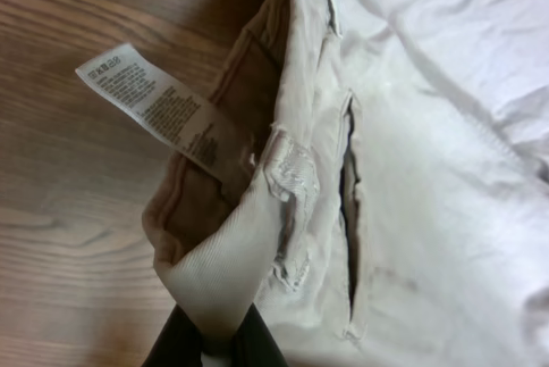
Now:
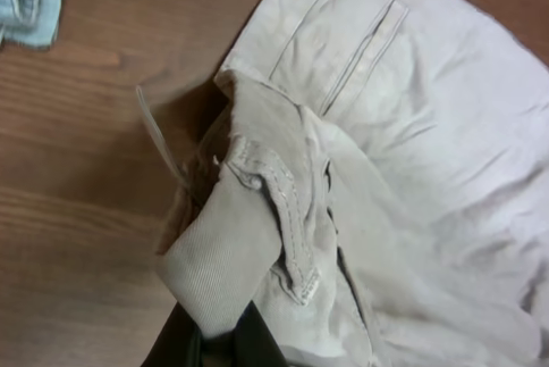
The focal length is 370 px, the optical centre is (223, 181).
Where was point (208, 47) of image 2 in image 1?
out of view
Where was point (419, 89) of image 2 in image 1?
out of view
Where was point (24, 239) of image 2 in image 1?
[38, 39]
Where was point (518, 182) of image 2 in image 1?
out of view
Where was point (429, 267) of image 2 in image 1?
[489, 133]
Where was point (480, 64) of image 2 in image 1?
out of view
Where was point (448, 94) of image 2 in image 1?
out of view
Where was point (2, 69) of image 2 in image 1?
out of view
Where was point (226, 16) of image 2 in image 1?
out of view
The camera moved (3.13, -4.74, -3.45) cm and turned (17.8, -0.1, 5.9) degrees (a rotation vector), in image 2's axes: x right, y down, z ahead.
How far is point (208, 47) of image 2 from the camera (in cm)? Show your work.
Match in image 1: out of view, so can't triangulate
Depth ≈ 30.8 cm
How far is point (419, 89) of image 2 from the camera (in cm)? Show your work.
Match in image 1: out of view, so can't triangulate
Depth ≈ 33.5 cm
